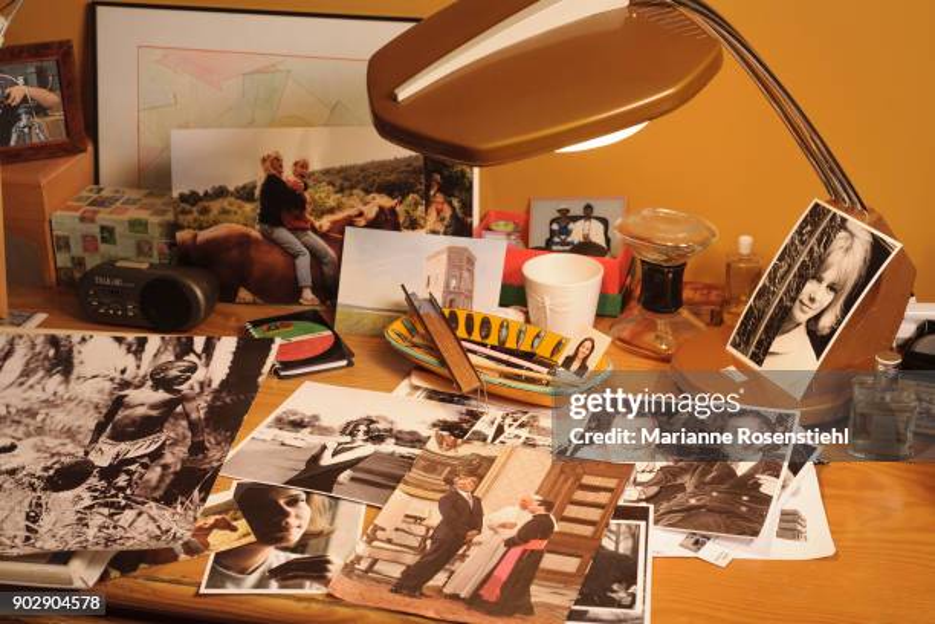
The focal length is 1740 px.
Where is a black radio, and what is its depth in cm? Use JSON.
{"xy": [147, 295], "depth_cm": 165.1}
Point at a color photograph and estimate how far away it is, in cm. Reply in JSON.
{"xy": [301, 205], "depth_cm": 168.5}
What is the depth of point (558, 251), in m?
1.690
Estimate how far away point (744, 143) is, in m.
1.689
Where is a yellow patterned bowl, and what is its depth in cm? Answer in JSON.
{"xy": [503, 341], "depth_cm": 159.4}
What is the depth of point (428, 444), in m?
1.477
